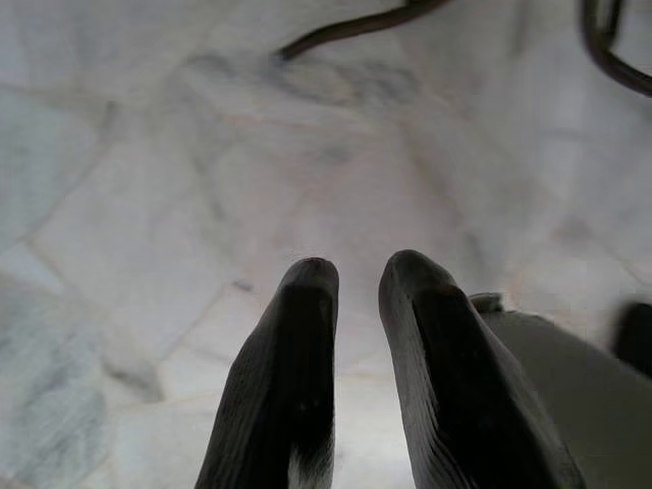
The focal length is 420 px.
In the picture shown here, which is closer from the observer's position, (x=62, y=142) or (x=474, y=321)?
(x=474, y=321)

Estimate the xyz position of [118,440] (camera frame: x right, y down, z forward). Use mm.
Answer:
(-355, 331, 681)

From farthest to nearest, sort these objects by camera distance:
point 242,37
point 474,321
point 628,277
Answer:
point 242,37 > point 628,277 > point 474,321

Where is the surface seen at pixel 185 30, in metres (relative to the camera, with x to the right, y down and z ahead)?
(-0.270, -0.400, 0.761)

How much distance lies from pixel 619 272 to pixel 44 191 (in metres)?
1.00

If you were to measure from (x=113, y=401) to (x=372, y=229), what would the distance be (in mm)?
520

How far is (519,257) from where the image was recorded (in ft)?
2.03

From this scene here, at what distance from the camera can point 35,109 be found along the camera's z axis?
79.1cm

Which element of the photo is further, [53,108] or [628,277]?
[53,108]

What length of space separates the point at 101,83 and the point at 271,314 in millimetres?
882

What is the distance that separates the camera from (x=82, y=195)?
2.510 ft

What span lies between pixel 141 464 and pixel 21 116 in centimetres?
68.9

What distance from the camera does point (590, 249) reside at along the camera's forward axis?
60.9 centimetres

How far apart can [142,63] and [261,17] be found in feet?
0.80

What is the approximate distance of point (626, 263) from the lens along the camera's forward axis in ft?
1.98

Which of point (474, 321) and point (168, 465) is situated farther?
point (168, 465)

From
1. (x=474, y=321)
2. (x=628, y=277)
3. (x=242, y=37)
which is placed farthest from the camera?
(x=242, y=37)

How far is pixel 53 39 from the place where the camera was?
79.0 centimetres

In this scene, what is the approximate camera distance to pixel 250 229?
26.05 inches

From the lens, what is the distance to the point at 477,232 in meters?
0.63

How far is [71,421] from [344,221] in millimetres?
578

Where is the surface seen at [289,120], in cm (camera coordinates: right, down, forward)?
(-6.7, -20.3, 67.6)

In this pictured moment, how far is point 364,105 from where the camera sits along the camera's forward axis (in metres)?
0.66
